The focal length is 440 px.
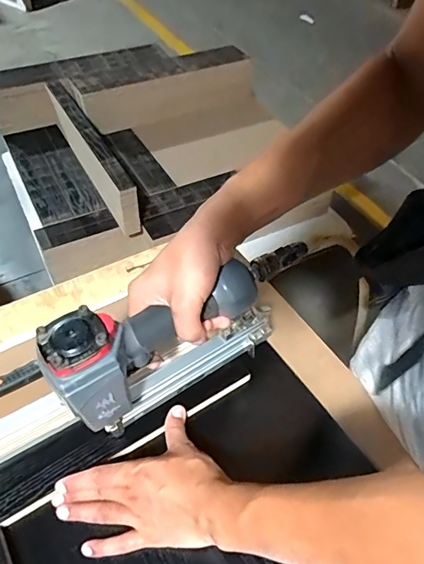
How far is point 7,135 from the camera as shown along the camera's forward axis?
1.790m

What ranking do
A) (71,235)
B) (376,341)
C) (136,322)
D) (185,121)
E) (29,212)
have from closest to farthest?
(136,322) < (376,341) < (71,235) < (29,212) < (185,121)

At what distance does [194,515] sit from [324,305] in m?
1.285

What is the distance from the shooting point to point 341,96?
0.386 metres

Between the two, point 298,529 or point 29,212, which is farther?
point 29,212

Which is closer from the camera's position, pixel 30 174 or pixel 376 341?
pixel 376 341

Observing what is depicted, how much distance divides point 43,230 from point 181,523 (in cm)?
122.1

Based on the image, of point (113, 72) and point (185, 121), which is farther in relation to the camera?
point (185, 121)

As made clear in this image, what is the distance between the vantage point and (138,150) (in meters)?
1.760

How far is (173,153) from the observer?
174.2 centimetres

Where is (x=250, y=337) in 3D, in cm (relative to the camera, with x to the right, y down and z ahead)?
(4.3, 6.2, 49.2)

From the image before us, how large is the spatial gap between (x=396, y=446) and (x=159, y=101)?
170.4 cm

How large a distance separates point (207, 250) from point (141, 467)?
0.219m

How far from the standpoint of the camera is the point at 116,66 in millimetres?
1752

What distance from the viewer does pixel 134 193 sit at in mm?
1331

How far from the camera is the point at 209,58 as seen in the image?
1.841 meters

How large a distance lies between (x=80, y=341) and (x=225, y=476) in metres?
0.185

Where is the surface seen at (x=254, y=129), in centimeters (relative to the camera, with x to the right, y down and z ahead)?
(17.5, -63.0, 181.9)

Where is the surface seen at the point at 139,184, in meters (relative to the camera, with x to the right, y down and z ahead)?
(-0.263, -0.355, 1.606)

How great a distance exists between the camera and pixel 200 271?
368mm

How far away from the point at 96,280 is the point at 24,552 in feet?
1.157

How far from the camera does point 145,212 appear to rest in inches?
59.74

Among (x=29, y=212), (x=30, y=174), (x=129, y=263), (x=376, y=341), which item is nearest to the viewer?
(x=376, y=341)
